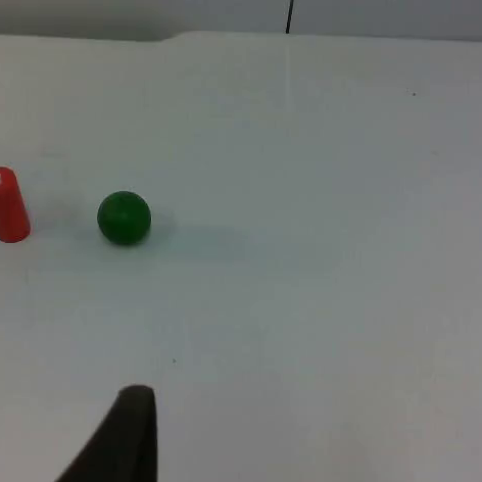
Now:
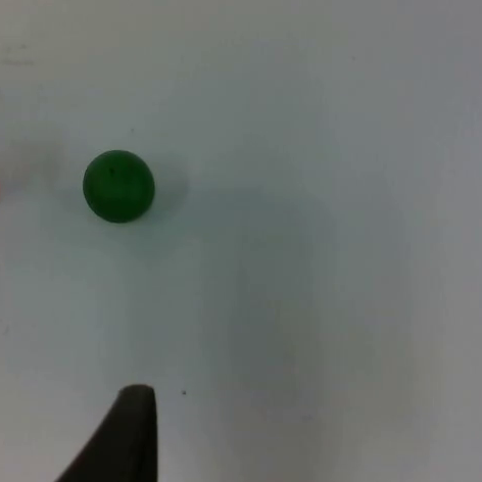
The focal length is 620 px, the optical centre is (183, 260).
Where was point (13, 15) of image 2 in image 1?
[49, 128]
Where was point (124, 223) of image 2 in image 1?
[127, 246]
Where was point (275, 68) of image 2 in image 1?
[239, 159]
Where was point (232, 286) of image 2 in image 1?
[211, 290]
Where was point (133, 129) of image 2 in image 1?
[135, 193]
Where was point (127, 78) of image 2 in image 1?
[130, 164]
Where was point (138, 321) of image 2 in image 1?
[137, 313]
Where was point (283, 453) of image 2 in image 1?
[255, 404]
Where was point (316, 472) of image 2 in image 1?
[282, 417]
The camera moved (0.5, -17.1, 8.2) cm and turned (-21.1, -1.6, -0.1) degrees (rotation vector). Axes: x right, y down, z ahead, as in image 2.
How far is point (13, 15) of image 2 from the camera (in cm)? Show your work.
In image 1: (49, 128)
Lens distortion: small
Corrected for the turn = (49, 128) rotated by (21.1, 1.6, 0.1) degrees = (47, -143)
Parallax in y = -143 - 15 = -158 px
Pixels from centre = -143 - 260 = -403 px
Depth = (focal length * move down - pixels from centre * move ahead) / parallax = (620 * (-17.1) - (-403) * 8.2) / (-158) = (-10602 - (-3304.6)) / (-158) = -7297.4 / (-158) = 46.2 cm
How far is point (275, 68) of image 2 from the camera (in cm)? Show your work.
In image 1: (239, 159)
Lens distortion: small
Corrected for the turn = (239, 159) rotated by (21.1, 1.6, 0.1) degrees = (266, -104)
Parallax in y = -104 - 68 = -172 px
Pixels from centre = -104 - 260 = -364 px
Depth = (focal length * move down - pixels from centre * move ahead) / parallax = (620 * (-17.1) - (-364) * 8.2) / (-172) = (-10602 - (-2984.8)) / (-172) = -7617.2 / (-172) = 44.3 cm
